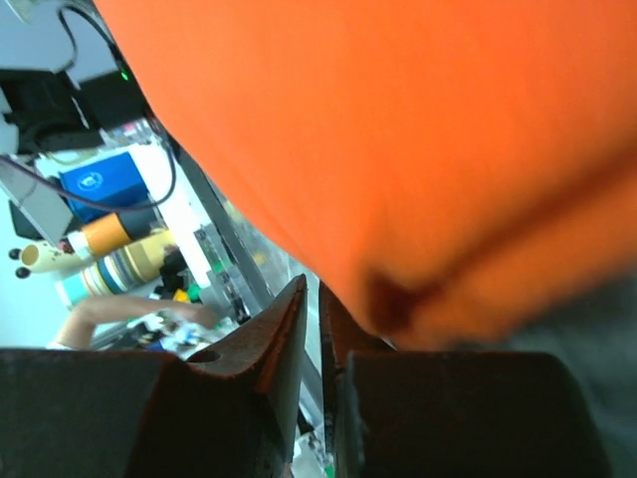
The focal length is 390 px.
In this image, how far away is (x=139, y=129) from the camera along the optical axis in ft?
1.564

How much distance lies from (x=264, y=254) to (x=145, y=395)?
253mm

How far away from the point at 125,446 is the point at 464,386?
0.093ft

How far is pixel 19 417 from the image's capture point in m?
0.031

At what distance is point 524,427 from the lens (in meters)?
0.030

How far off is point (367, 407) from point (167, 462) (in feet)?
0.074

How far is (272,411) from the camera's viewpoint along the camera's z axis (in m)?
0.079

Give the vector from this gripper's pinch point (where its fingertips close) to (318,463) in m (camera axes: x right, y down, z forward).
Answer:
(-0.016, 0.559, 0.842)

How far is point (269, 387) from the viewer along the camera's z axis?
0.075 meters

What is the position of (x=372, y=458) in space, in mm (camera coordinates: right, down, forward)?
(4, 17, 30)

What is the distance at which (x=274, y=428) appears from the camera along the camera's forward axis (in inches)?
3.42

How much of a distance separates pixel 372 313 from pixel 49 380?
0.093m

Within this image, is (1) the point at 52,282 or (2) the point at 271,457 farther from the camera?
(1) the point at 52,282

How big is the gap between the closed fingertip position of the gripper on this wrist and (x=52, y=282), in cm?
300.6

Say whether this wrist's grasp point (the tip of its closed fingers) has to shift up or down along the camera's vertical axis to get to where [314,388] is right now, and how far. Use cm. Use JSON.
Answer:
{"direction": "down", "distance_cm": 12.3}

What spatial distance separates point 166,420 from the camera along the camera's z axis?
39 mm

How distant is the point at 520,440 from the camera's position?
2.9 centimetres

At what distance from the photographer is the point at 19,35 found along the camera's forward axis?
63.0cm

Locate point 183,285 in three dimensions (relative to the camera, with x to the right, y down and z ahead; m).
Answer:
(-0.944, 0.319, 2.581)

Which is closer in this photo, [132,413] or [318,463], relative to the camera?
[132,413]

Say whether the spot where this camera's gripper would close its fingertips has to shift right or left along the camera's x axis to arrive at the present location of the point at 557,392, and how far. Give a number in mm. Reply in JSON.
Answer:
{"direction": "right", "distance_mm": 24}

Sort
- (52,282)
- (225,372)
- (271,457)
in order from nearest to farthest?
(225,372)
(271,457)
(52,282)

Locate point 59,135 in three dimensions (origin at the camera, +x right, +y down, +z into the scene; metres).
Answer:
(-0.292, -0.110, 0.422)

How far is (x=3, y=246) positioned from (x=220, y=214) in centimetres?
304.1

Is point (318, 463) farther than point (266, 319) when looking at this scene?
Yes

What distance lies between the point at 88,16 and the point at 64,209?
0.829m

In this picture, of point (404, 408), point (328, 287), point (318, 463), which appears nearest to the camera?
point (404, 408)
